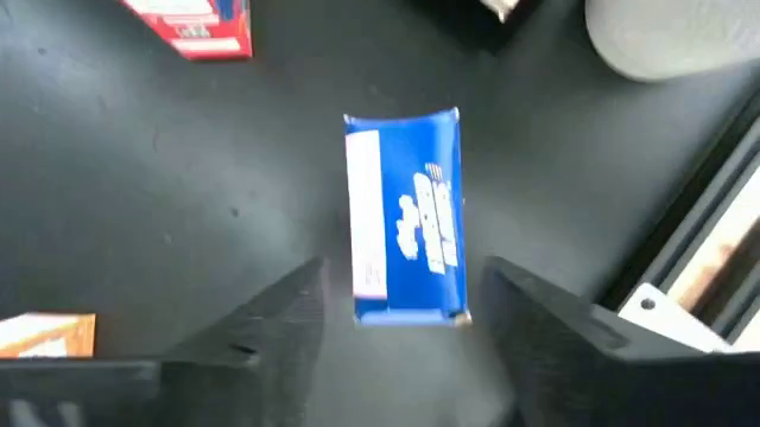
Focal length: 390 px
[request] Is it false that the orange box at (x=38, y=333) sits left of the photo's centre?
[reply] No.
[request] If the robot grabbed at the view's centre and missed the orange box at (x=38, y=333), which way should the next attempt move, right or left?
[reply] Left.
